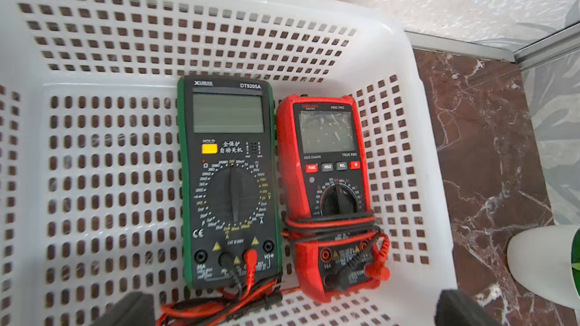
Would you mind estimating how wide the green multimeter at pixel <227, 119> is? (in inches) 3.1 in
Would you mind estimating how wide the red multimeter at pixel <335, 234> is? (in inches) 3.2 in
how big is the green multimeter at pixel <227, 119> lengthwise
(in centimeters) 16.6 cm
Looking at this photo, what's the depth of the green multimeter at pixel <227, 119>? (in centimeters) 26.8 cm
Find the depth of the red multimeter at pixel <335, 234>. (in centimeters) 25.2 cm
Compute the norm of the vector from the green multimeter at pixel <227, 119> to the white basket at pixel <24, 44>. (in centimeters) 14.9 cm
